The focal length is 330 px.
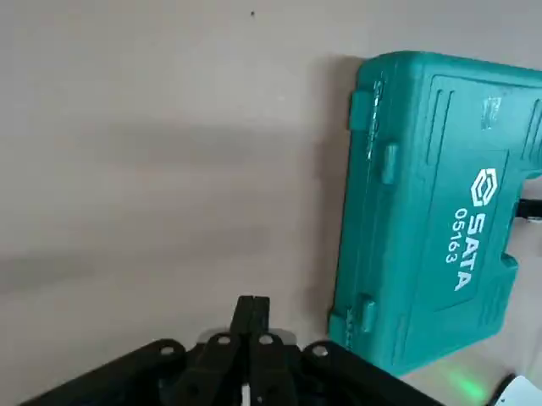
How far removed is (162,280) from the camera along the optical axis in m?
0.27

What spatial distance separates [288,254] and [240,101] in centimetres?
15.5

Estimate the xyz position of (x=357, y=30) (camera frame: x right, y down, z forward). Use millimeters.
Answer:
(80, -166, 306)

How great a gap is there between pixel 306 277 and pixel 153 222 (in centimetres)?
17.5

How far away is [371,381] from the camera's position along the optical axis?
8.8cm

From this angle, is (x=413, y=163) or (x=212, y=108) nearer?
(x=212, y=108)

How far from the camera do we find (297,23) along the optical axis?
274 mm

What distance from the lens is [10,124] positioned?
0.20 meters

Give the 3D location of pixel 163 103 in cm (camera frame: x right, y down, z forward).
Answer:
(-8.0, -7.6, 23.8)

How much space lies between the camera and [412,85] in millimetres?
266

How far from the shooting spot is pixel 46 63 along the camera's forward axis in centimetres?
20.1

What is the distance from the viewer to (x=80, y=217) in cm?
23.2

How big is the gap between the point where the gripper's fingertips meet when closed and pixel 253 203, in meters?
0.15

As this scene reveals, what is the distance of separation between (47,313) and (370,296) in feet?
0.92

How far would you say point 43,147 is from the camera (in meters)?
0.21

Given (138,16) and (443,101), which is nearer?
(138,16)

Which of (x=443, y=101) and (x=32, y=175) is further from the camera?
(x=443, y=101)

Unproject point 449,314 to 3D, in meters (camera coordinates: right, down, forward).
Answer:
(0.204, 0.123, 0.376)

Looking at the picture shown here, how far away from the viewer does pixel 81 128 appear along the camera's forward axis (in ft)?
0.72

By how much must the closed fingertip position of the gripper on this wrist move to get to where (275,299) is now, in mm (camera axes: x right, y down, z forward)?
(12, 44, 186)

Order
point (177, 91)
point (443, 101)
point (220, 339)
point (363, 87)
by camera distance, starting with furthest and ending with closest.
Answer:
point (363, 87) > point (443, 101) > point (177, 91) > point (220, 339)

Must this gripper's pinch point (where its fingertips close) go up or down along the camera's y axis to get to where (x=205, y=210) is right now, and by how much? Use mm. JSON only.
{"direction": "up", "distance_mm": 49}

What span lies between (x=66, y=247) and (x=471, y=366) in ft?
2.45

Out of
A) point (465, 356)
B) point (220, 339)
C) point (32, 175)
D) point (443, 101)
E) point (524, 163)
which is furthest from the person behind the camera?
point (465, 356)

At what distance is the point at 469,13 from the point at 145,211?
1.363 ft

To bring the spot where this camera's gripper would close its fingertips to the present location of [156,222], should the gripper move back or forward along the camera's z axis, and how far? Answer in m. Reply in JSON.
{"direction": "forward", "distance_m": 0.103}

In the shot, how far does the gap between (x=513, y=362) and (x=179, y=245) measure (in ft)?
2.89
